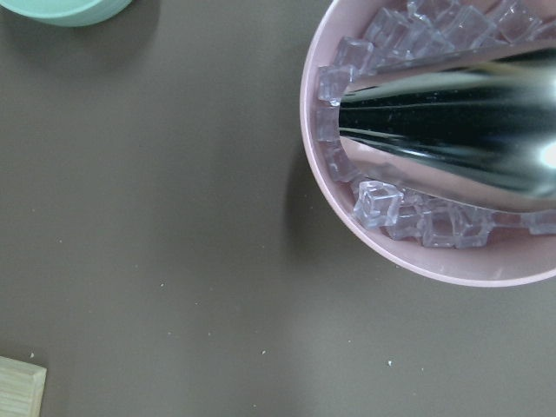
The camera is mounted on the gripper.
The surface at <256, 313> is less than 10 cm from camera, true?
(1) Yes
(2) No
2
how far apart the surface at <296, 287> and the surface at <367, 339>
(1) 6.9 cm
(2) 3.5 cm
1
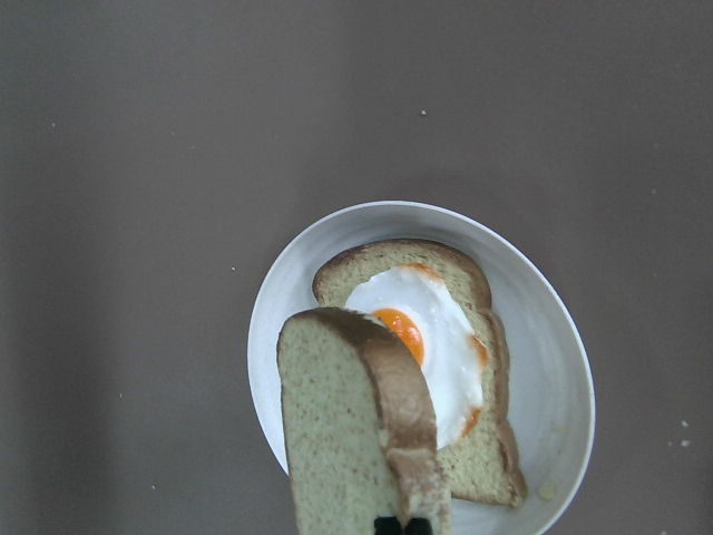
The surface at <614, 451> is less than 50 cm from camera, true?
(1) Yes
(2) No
1
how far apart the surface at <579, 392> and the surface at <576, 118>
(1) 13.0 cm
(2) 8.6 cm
1
